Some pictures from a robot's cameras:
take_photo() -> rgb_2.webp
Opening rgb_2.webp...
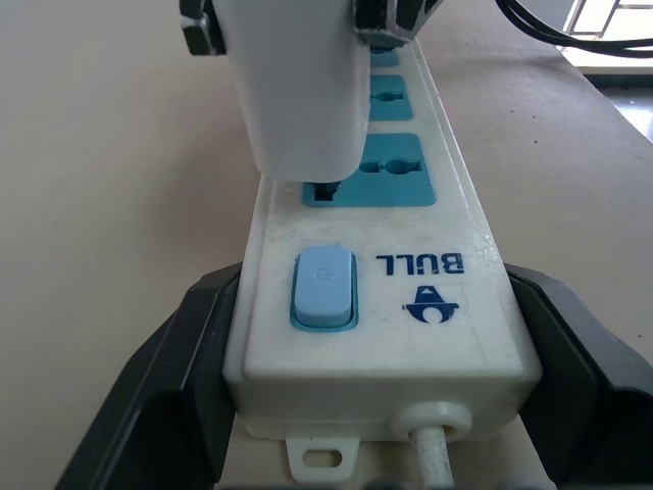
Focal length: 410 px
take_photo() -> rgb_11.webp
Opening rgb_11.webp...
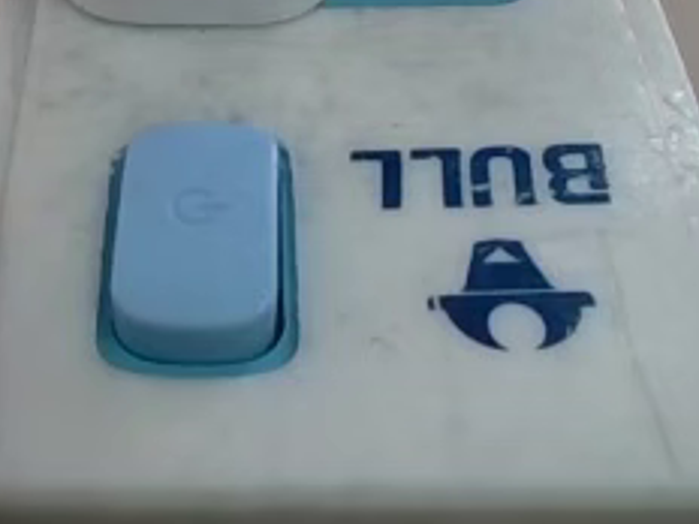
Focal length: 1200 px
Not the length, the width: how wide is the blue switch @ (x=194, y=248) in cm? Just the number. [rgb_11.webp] 1.2
